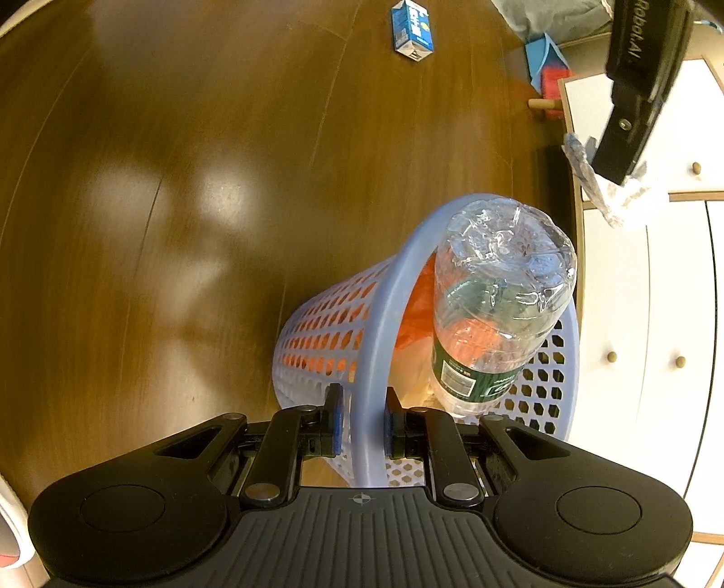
Query: Distance from camera to the small blue-and-white carton at column 412, row 30: does it exceed 900 millimeters?
Result: no
Query: How far are the small blue-and-white carton at column 412, row 30 and the wooden floor at column 158, row 158 from each other? Roughly is fine.
Result: around 421 millimeters
Query: From this vantage point, how far off is the wooden floor at column 158, row 158? Roughly is fine.
Result: around 240 millimeters
